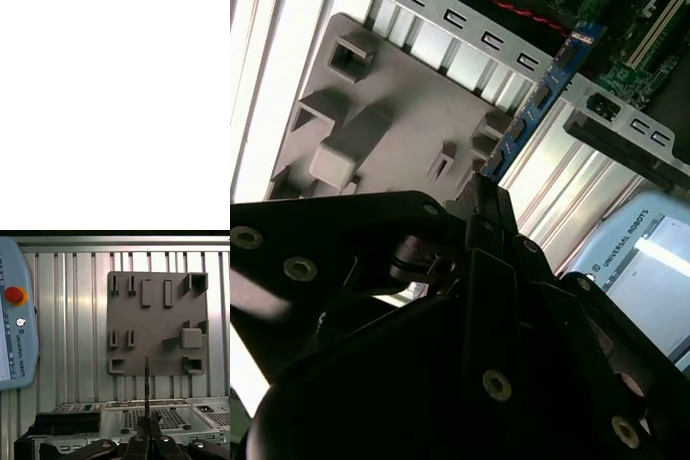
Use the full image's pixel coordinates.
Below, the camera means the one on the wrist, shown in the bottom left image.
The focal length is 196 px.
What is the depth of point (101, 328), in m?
0.409
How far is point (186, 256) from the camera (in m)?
0.426
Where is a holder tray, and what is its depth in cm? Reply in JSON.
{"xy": [155, 321], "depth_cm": 40.9}
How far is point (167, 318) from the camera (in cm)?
41.0
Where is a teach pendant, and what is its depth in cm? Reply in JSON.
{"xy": [2, 316], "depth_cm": 37.1}
